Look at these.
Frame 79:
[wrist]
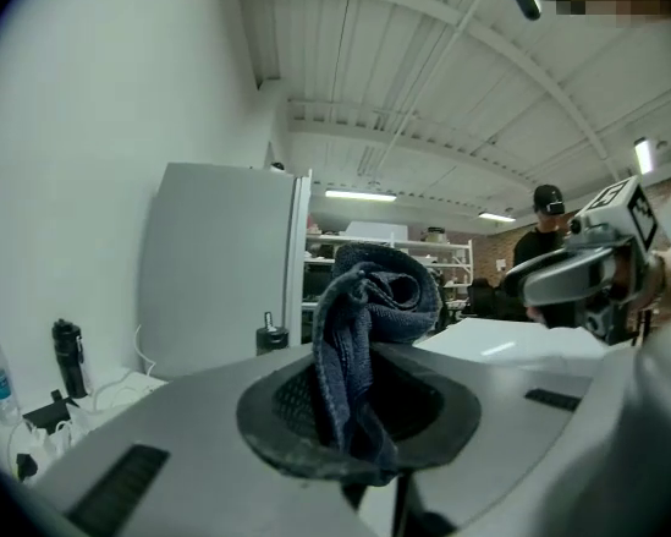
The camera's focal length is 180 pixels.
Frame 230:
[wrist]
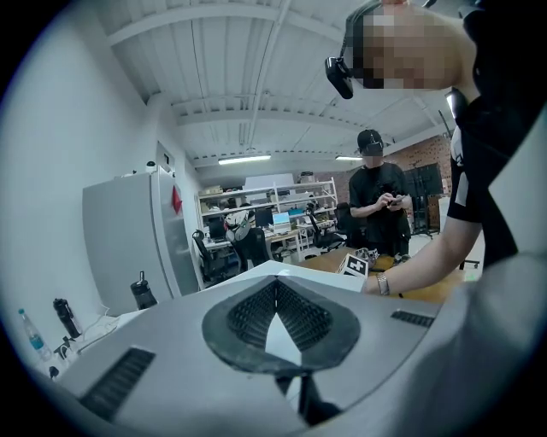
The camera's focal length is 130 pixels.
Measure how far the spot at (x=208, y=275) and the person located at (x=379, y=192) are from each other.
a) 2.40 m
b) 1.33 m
a)
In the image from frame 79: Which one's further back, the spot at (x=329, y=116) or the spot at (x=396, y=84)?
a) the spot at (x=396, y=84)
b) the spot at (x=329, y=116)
b)
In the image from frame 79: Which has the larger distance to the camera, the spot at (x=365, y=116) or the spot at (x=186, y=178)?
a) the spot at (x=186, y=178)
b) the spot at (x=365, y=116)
b)
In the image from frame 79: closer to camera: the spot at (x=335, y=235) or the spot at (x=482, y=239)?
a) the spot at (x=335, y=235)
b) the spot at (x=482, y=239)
a)
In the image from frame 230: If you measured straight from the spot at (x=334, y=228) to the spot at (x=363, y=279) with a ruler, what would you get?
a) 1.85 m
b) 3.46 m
b)
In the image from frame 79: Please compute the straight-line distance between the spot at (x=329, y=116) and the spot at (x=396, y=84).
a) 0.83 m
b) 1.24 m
a)
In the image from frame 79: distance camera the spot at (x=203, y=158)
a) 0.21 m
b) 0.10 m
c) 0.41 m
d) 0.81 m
d)
